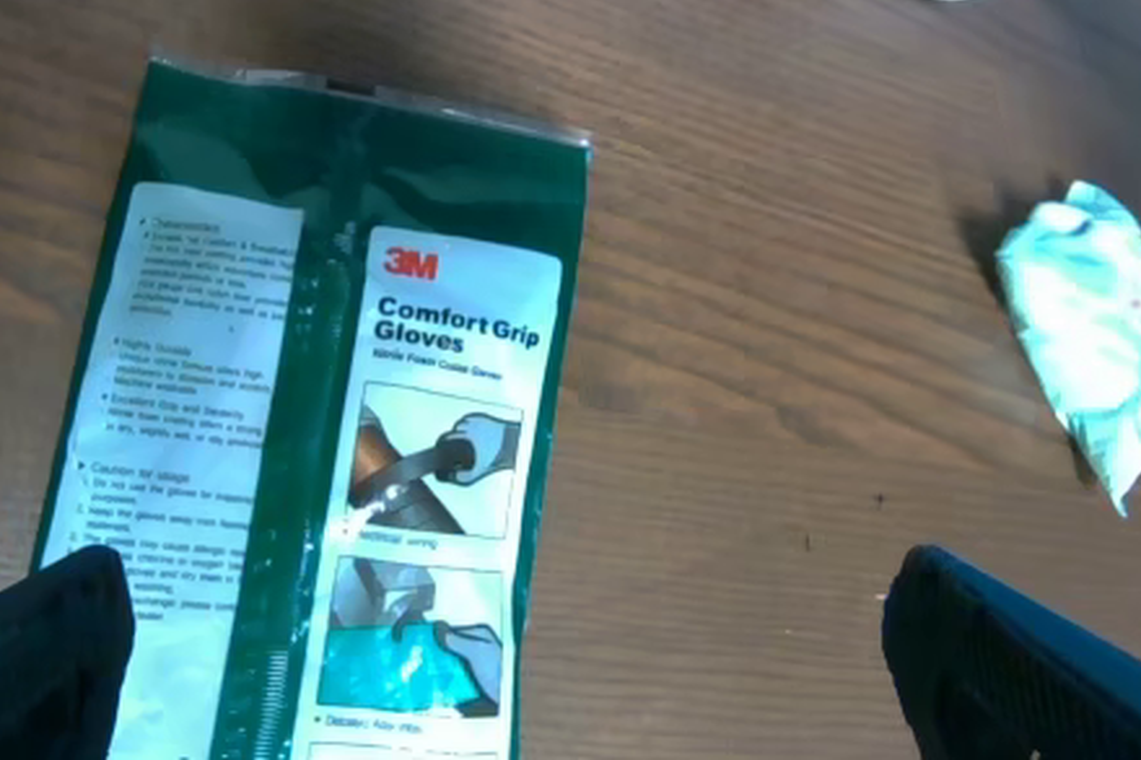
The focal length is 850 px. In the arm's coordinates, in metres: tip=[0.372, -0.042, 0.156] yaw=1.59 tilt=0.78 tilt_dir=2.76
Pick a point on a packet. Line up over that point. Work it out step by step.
Packet: at (307, 444)
Spot straight below the gripper: (300, 542)
Error right in the picture ≈ -0.001 m
Error up in the picture ≈ 0.026 m
Picture right, in the arm's axes = (cos(yaw), sin(yaw)) = (cos(1.59), sin(1.59)) = (-0.019, 1.000)
Picture up, in the arm's axes = (-sin(yaw), cos(yaw)) = (-1.000, -0.019)
Move = error right × picture right + error up × picture up = -0.001 × (-0.019, 1.000) + 0.026 × (-1.000, -0.019) = (-0.026, -0.001) m
Goal = tip + move = (0.372, -0.042) + (-0.026, -0.001) = (0.346, -0.043) m
Distance to move = √((-0.026)² + (-0.001)²) = 0.026 m
Already lined up (within 0.02 m)? 0.026 ≥ 0.02, so no
